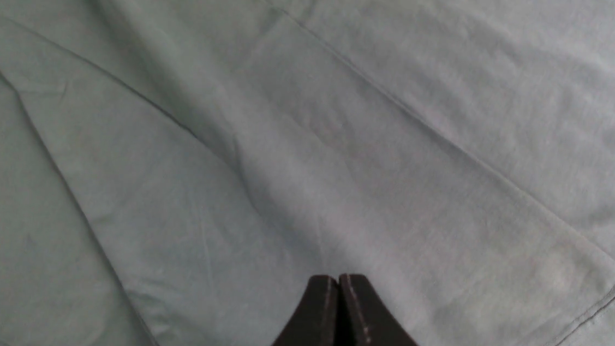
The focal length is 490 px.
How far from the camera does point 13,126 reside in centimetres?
28.7

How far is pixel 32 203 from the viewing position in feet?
0.912

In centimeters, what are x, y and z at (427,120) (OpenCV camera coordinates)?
(7.1, -3.1, 29.0)

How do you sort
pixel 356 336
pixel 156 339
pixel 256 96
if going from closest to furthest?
pixel 356 336 → pixel 156 339 → pixel 256 96

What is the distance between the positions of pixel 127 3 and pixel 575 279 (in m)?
0.303

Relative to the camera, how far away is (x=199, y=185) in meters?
0.280

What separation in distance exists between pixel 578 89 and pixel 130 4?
27.2 cm

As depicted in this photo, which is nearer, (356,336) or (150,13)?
(356,336)

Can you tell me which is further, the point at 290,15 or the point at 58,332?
the point at 290,15

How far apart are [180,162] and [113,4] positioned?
0.104 m

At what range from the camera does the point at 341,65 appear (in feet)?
0.970

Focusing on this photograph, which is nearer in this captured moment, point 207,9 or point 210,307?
point 210,307

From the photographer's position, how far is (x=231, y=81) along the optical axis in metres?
0.292

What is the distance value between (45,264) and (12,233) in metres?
0.025

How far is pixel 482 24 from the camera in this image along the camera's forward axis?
30.2cm

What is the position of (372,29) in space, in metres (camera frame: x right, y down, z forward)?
(0.040, -0.087, 0.300)

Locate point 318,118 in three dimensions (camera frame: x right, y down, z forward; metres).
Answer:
(0.006, -0.032, 0.289)

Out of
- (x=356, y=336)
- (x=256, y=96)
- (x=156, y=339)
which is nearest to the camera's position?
(x=356, y=336)

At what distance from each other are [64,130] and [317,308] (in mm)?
241

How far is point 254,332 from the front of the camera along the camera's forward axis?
263mm

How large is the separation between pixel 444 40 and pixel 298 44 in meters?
0.088

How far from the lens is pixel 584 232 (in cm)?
27.8

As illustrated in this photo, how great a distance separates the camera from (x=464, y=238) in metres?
0.277
